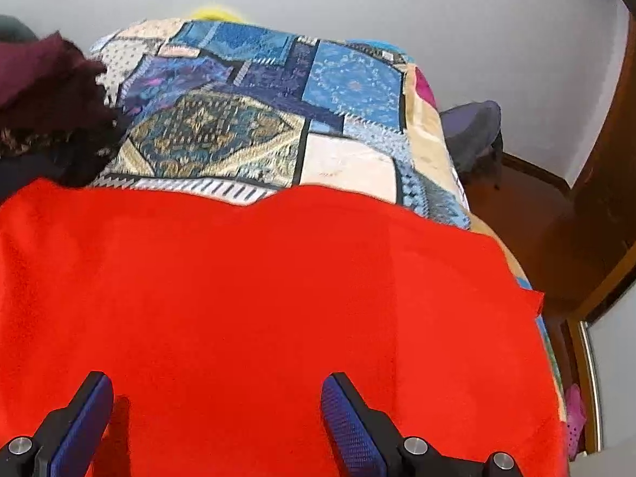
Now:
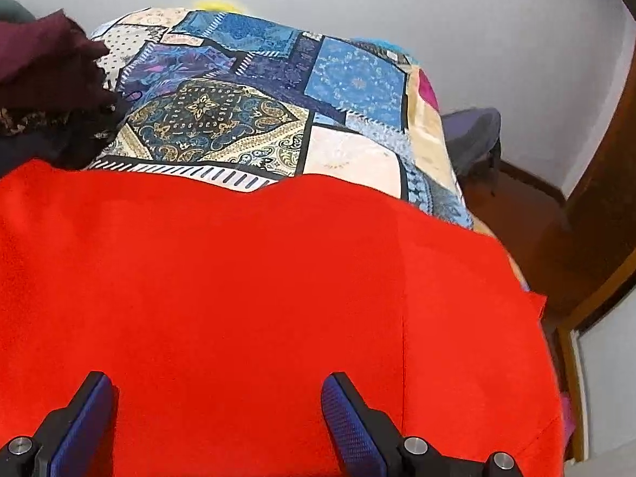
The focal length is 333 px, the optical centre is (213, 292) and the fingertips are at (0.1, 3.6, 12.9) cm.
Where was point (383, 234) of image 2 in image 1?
[378, 240]
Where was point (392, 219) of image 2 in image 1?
[385, 226]
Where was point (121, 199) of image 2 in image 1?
[123, 215]
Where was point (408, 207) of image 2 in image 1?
[402, 212]
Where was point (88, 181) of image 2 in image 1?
[91, 199]
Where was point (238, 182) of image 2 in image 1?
[237, 195]
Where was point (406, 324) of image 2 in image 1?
[397, 329]
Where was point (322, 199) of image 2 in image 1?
[317, 208]
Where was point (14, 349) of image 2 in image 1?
[23, 360]
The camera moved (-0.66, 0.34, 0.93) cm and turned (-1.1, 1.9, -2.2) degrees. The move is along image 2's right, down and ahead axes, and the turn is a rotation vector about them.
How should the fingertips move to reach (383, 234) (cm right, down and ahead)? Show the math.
In image 1: (378, 240)
Lens distortion: too large to triangulate
Depth ≈ 16.8 cm
Right of the camera ≈ 9.6 cm
Down from the camera ≈ -3.2 cm
Offset = (right, down, depth) − fingertips = (9.6, -3.2, 16.8) − (0.1, 3.6, 12.9) = (9.5, -6.8, 3.9) cm
Would the fingertips close on that exact spot? no
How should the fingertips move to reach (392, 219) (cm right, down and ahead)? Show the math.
In image 1: (385, 226)
Lens distortion: too large to triangulate
Depth ≈ 17.8 cm
Right of the camera ≈ 10.9 cm
Down from the camera ≈ -4.4 cm
Offset = (right, down, depth) − fingertips = (10.9, -4.4, 17.8) − (0.1, 3.6, 12.9) = (10.8, -8.0, 4.9) cm
Would the fingertips close on that exact spot? no
